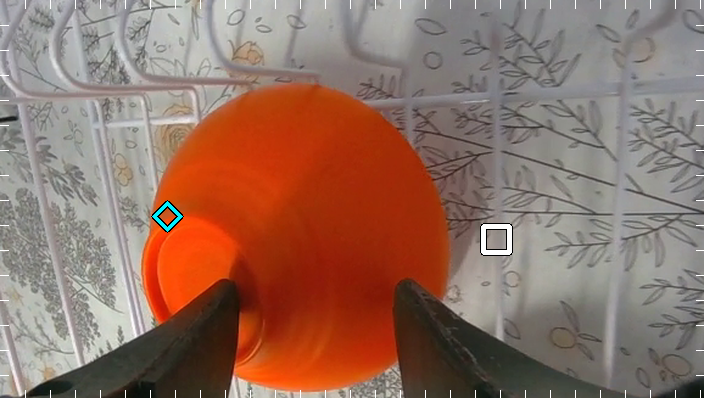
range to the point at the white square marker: 191 mm
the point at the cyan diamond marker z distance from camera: 153 mm
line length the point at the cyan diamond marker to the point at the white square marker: 113 mm
